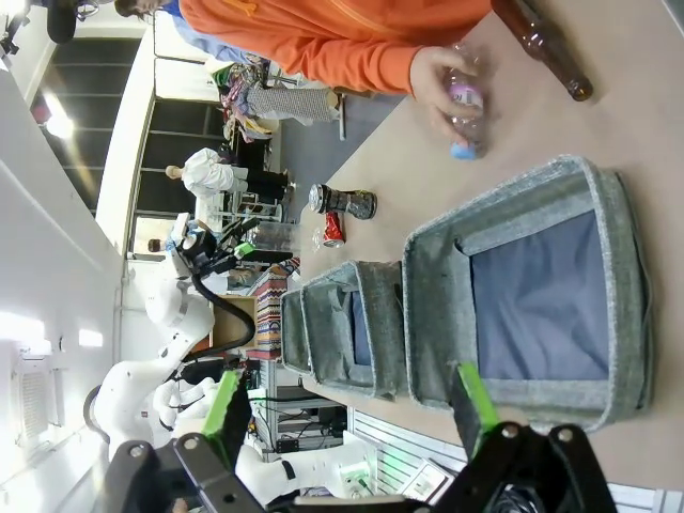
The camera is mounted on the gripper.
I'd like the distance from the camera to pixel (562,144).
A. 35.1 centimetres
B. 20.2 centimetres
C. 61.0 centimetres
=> A
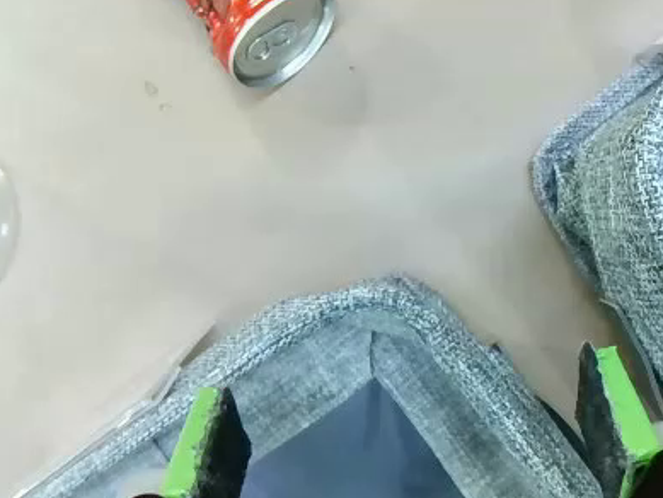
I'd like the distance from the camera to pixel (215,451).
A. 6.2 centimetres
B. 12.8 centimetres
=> B
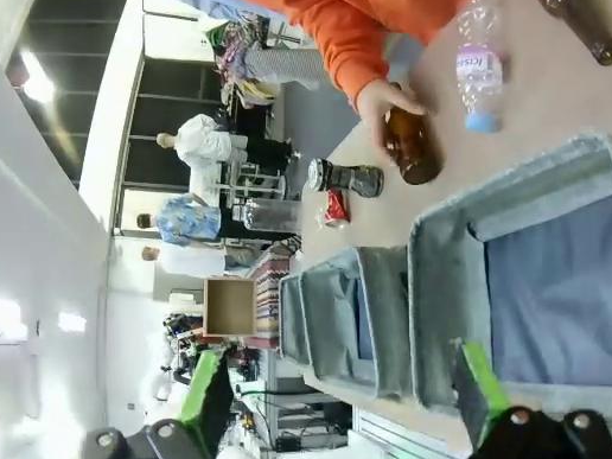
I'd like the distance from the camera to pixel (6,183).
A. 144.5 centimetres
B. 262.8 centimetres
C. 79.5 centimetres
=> B
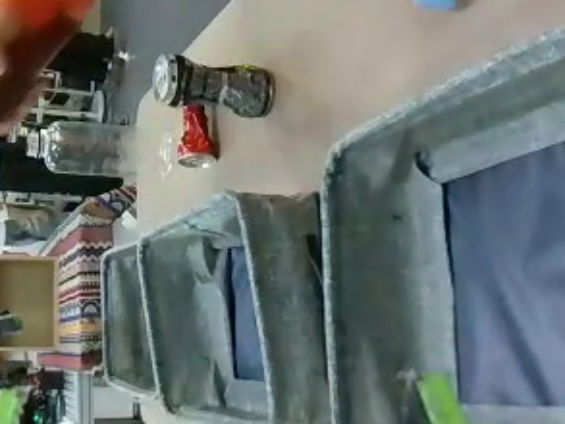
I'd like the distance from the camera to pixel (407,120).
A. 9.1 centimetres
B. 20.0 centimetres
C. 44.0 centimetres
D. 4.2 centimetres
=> C
